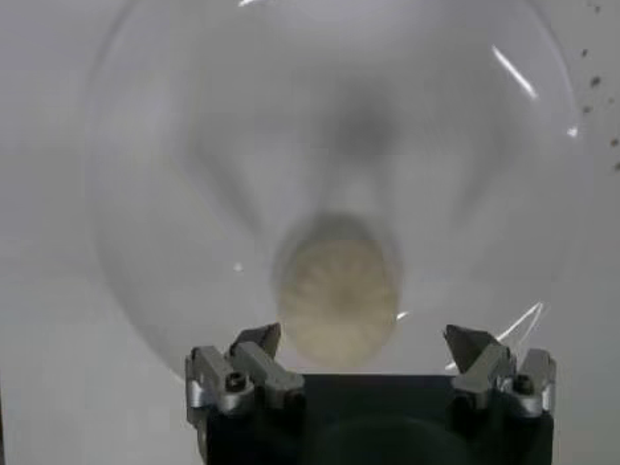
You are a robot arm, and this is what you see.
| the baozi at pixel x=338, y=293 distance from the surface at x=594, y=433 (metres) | 0.24 |
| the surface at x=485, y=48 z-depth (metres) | 0.28 |
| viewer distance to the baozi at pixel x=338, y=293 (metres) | 0.30 |
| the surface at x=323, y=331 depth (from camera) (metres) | 0.30 |
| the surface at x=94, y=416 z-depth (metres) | 0.31 |
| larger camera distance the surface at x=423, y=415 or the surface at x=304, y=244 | surface at x=304, y=244 |
